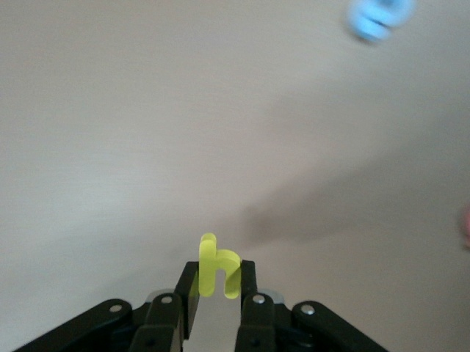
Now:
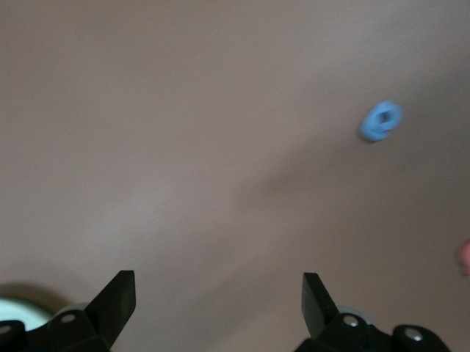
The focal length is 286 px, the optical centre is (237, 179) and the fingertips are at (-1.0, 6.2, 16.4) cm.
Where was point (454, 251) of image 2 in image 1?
[456, 215]
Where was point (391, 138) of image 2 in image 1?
[394, 41]
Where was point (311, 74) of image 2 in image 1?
out of view
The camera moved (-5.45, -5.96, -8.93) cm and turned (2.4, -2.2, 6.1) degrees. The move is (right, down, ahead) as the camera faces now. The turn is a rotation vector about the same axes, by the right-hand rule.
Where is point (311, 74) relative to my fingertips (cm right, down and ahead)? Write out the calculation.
Match in image 1: out of view, so can't triangulate
Estimated depth ~ 26.9 cm
Right of the camera = (x - centre x) * depth / focal length = (311 - 237) * 26.9 / 286 = 7.0 cm
Down from the camera = (y - centre y) * depth / focal length = (74 - 179) * 26.9 / 286 = -9.9 cm
Offset = (right, down, depth) - fingertips = (7.0, -9.9, 26.9) - (-1.0, 6.2, 16.4) = (8.0, -16.1, 10.5) cm
Would the fingertips close on that exact spot? no
